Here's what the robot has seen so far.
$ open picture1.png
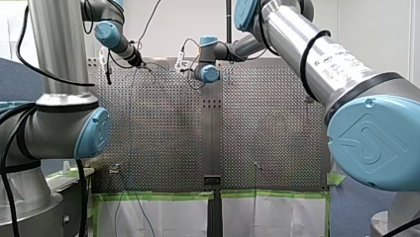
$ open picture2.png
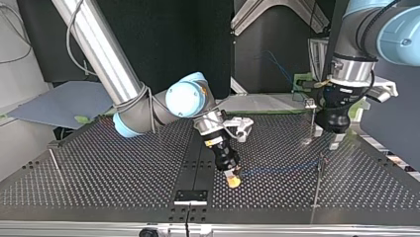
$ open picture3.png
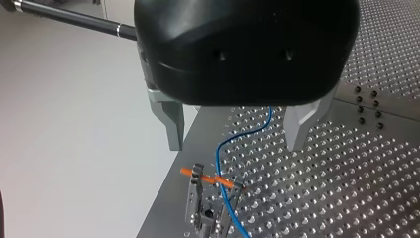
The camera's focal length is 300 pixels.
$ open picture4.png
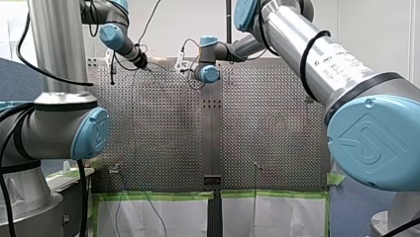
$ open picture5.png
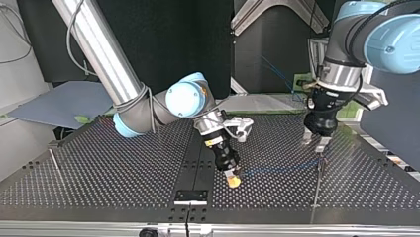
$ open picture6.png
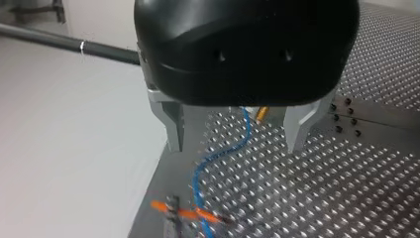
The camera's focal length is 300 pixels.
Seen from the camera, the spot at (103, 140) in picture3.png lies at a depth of 1.10 m.
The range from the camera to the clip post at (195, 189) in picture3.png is 0.19 m.
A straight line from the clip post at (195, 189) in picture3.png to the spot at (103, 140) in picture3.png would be 0.99 m long.
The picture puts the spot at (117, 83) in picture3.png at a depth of 1.44 m.
